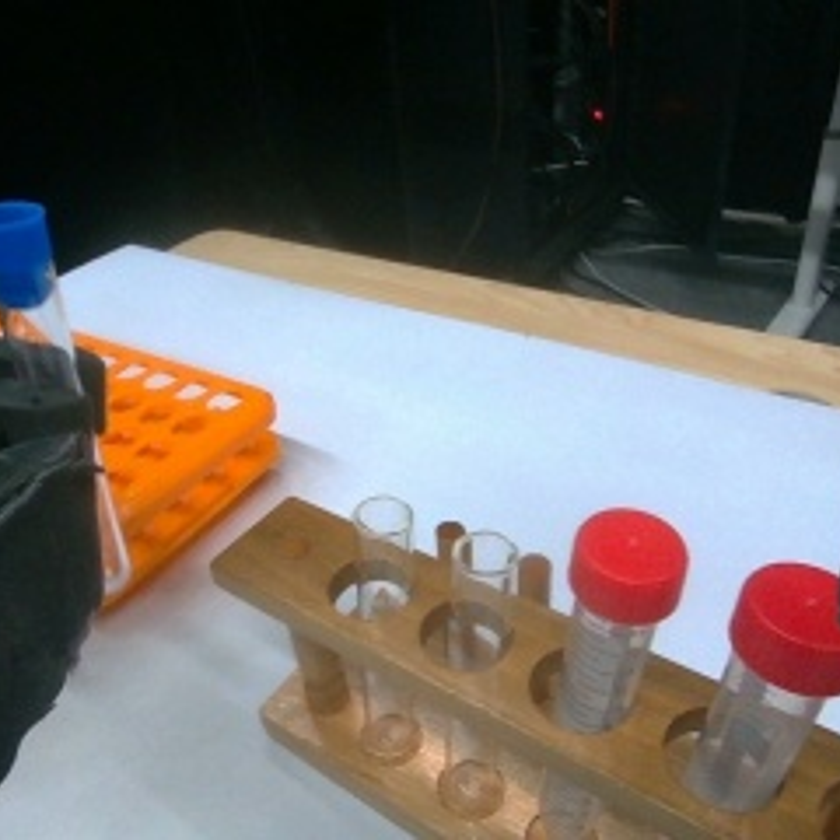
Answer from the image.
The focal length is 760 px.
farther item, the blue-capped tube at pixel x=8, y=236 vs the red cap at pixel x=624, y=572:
blue-capped tube
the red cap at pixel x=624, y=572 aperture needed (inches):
0.8
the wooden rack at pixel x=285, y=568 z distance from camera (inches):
8.2
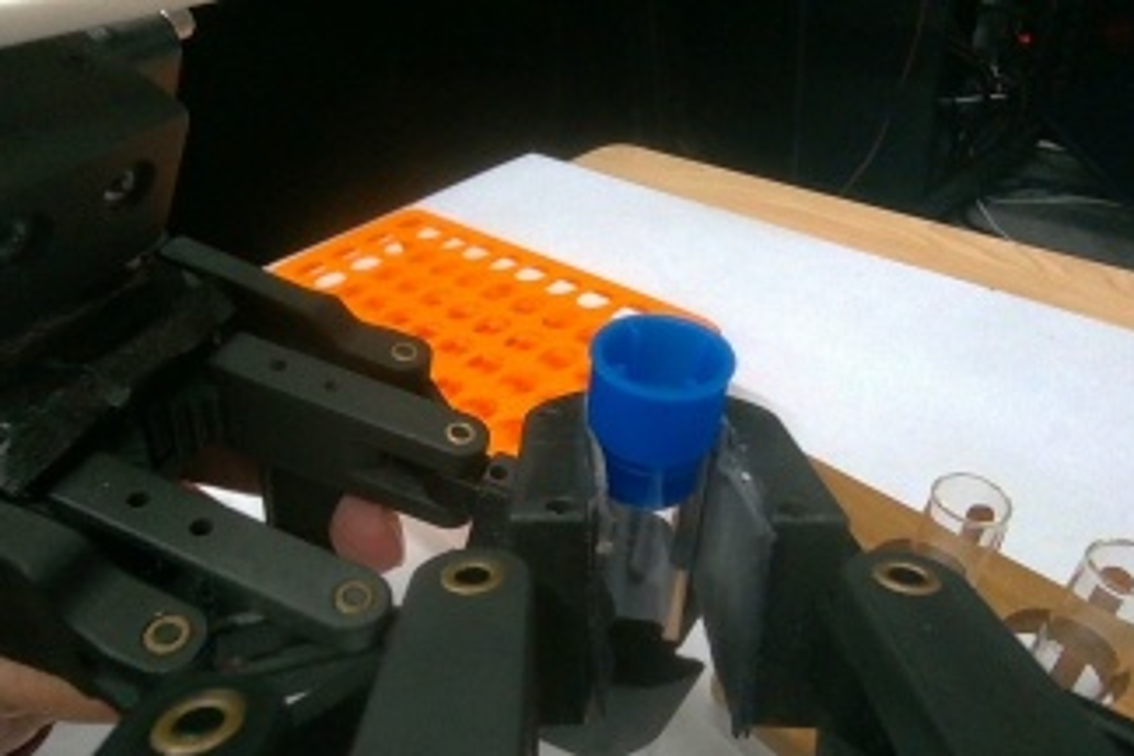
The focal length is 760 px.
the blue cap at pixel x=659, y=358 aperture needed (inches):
0.5
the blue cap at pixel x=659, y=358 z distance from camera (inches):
3.0
